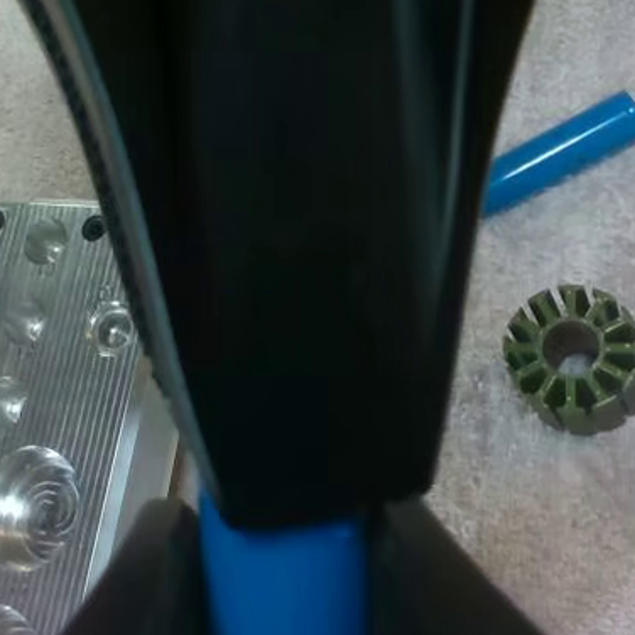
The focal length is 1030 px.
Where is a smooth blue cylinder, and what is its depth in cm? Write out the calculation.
Location: (600, 130)
Edges: (546, 132), (568, 174)
Apparent size = √((568 - 546)² + (174 - 132)²) = 47 px
True size ≈ 1.7 cm
Distance = focal length · true size / apparent size = 1030 · 1.7 / 47 = 37.3 cm
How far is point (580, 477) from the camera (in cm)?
34.1
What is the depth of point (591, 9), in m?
0.394
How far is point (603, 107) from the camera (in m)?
0.367
